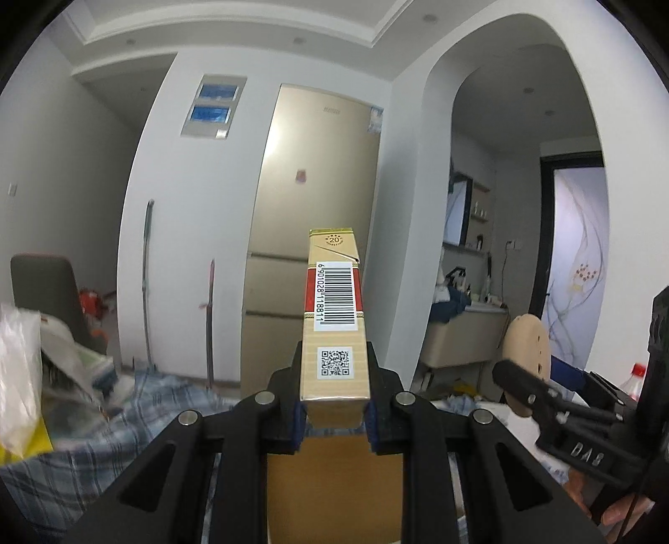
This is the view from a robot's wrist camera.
Judging from the image, how far is the surface at x=429, y=384 from the open cardboard box at x=334, y=494? [m] Just the number. -> 2.01
Quick one: depth of the surface at x=438, y=281? [m] Just the number. -> 1.43
Which one is farther, camera-wise: the surface at x=429, y=384 or the open cardboard box at x=334, y=494? -> surface at x=429, y=384
What's the depth to the surface at x=484, y=93? [m] Just the number. -> 1.19
Which has the larger depth value, the surface at x=348, y=103 or the surface at x=180, y=248? -> surface at x=180, y=248
